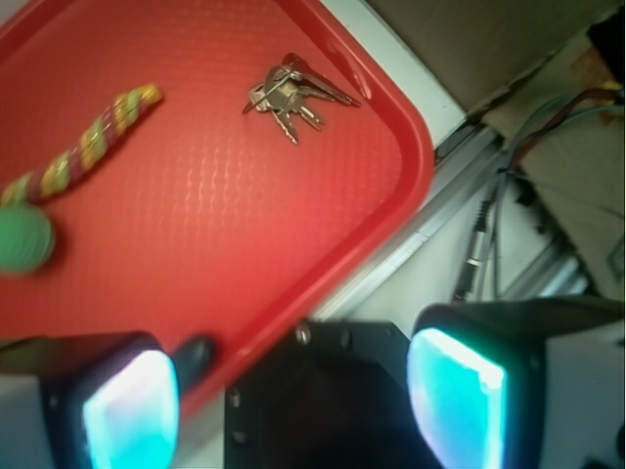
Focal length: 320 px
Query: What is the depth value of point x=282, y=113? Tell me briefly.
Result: Roughly 22.5 centimetres from the viewpoint.
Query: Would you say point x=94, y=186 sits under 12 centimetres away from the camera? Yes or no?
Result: no
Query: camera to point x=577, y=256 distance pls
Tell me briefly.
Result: The camera is 24.6 centimetres from point x=577, y=256.
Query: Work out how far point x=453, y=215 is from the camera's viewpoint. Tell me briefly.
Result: Its depth is about 23.5 centimetres.
